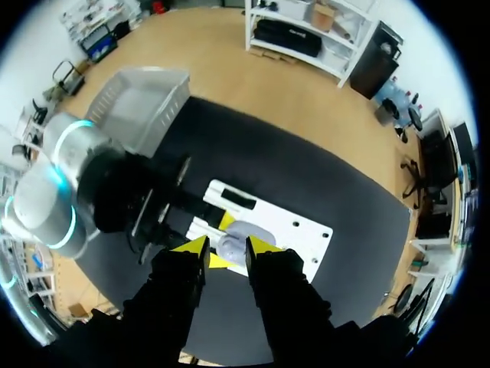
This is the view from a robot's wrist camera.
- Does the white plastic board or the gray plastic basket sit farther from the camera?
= gray plastic basket
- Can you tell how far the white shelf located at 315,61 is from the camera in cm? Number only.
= 121.4
